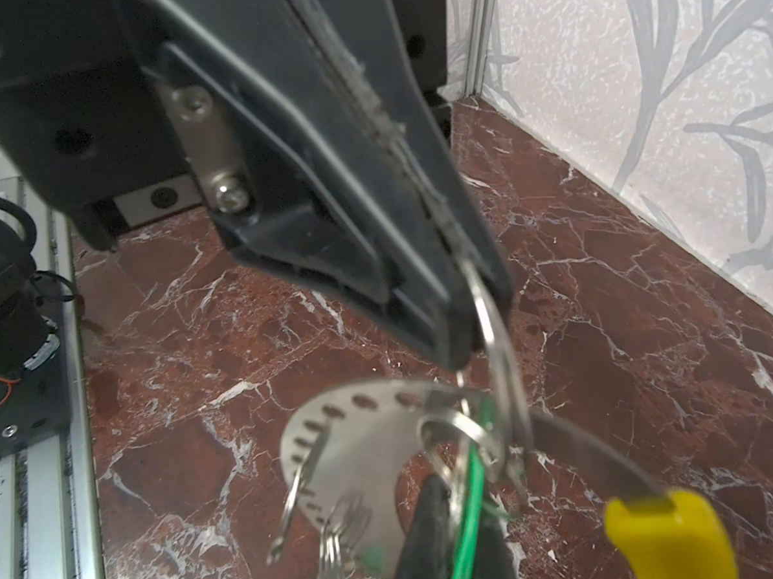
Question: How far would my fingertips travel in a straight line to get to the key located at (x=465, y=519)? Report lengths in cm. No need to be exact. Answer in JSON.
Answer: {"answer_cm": 2}

